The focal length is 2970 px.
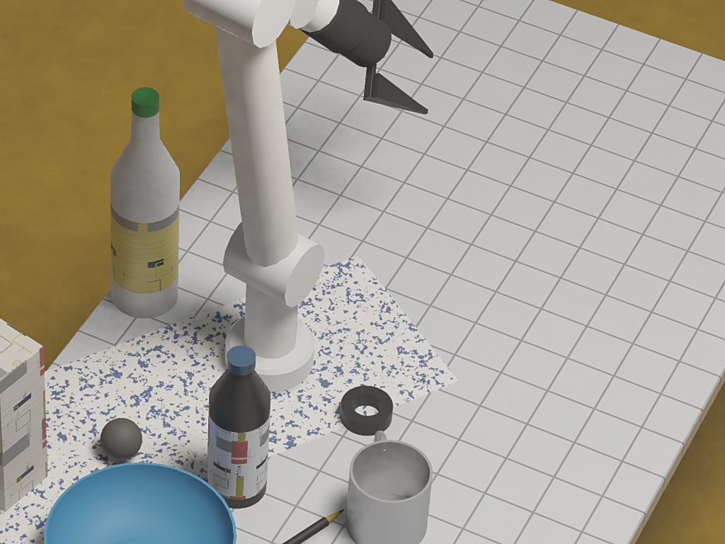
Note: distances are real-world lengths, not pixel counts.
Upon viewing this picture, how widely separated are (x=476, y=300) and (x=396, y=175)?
223 millimetres

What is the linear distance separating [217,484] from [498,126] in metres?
0.69

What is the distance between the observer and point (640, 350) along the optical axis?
335.2 centimetres

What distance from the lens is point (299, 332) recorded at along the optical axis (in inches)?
129.72

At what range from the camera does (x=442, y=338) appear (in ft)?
10.99

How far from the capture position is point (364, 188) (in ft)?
11.54

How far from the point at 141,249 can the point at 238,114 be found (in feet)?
1.18

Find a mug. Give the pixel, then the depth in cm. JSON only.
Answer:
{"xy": [389, 493], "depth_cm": 317.7}

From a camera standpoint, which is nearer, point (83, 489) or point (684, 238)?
point (83, 489)

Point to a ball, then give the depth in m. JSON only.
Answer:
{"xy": [121, 438], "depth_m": 3.163}

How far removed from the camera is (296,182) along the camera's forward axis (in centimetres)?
351.7

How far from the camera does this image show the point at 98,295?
4.27 meters

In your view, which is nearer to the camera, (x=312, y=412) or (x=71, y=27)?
(x=312, y=412)

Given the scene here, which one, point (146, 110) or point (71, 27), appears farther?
point (71, 27)

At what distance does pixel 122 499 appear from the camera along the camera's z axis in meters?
3.13

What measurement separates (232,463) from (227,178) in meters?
0.52

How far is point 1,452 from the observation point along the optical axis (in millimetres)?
3069

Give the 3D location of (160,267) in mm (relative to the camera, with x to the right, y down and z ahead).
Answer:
(-224, -5, 3295)

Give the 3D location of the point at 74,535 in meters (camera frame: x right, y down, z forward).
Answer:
(-0.300, 0.275, 3.094)
